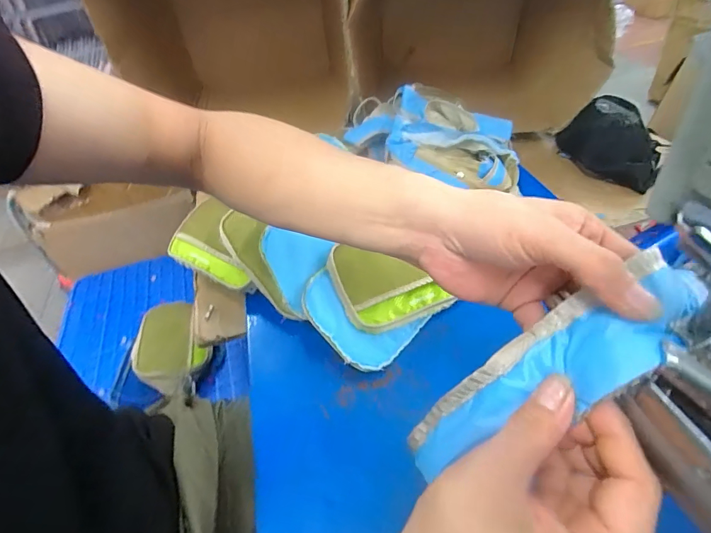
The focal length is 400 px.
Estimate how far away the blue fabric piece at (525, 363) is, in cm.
22.8
